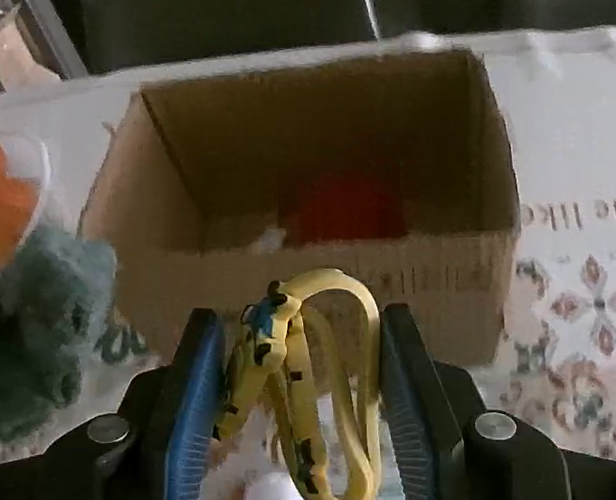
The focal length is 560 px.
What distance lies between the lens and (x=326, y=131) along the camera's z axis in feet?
1.249

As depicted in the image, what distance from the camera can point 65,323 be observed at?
13.9 centimetres

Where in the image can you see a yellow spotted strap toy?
(317, 389)

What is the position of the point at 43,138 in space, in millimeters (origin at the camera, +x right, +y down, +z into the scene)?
(-327, -130, 625)

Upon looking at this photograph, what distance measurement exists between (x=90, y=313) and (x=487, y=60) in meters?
0.512

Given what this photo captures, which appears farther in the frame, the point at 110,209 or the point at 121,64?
the point at 121,64

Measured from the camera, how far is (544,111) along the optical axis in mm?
480

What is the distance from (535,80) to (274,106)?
295 mm

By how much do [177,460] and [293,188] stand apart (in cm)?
36.3

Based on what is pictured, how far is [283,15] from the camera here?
598 mm

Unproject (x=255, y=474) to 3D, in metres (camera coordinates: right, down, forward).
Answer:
(-0.034, 0.150, 0.350)

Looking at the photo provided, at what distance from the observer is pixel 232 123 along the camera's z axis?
0.382m

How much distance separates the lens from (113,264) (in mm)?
149

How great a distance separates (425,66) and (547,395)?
229 mm

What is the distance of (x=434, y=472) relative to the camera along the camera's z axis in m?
0.076

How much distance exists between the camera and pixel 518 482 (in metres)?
0.068

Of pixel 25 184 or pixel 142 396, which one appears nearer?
pixel 142 396

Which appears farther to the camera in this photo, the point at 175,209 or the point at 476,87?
the point at 175,209
